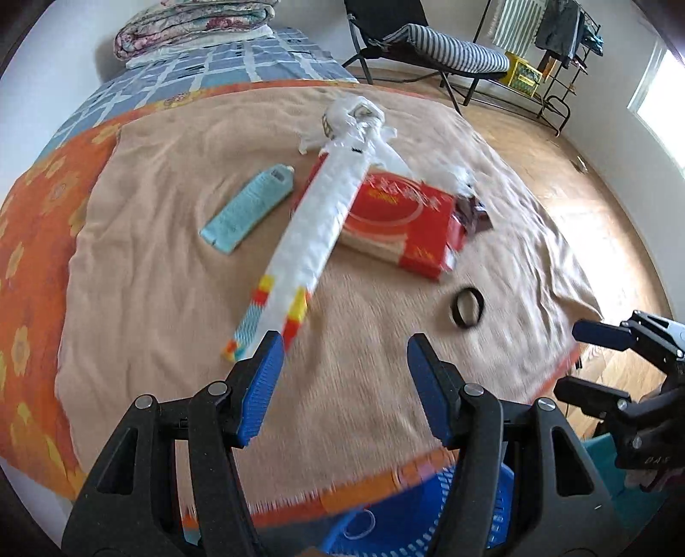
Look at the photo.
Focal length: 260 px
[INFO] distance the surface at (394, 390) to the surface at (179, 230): 0.224 m
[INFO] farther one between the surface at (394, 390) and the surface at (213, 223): the surface at (213, 223)
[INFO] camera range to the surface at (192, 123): 0.283 m
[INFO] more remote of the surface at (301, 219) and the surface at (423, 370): the surface at (301, 219)
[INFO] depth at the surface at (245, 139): 0.276 m
